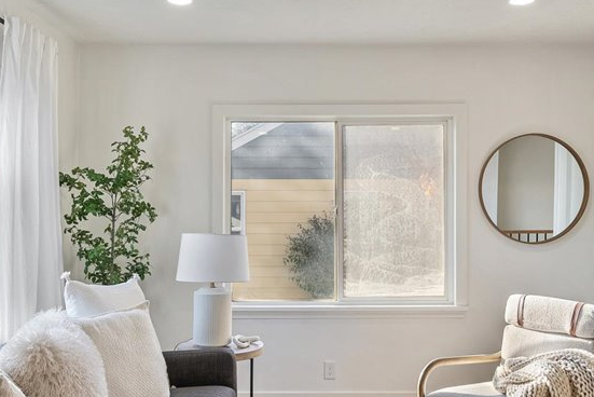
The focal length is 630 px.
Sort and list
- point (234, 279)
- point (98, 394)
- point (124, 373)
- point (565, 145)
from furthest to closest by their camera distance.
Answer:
point (565, 145)
point (234, 279)
point (124, 373)
point (98, 394)

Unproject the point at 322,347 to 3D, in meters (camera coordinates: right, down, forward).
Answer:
(0.19, 1.06, 4.45)

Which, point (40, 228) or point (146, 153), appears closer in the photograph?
point (40, 228)

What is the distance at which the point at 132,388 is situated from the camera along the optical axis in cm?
254

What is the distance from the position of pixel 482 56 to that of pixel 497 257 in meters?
1.43

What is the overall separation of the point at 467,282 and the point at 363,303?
75 cm

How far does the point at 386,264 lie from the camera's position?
459 centimetres

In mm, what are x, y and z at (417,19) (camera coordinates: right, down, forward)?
(738, -1083, 3884)

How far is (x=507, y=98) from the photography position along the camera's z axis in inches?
177

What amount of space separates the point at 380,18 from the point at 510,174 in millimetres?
1511

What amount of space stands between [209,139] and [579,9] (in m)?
2.50

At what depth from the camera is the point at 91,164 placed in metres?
4.54

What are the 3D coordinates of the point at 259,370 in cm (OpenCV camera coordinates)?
(-26, 122, 446)

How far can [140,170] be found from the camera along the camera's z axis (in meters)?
4.18

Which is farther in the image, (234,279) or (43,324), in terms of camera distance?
(234,279)

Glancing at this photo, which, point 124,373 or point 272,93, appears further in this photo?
point 272,93

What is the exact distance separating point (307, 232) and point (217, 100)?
1139 millimetres

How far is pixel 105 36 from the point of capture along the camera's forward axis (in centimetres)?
434

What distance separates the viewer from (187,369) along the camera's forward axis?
3150 millimetres

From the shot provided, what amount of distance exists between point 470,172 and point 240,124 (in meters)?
1.68

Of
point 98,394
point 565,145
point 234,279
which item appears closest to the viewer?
point 98,394

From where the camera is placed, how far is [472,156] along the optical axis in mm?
4501

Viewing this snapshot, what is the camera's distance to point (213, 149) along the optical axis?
4.51 metres
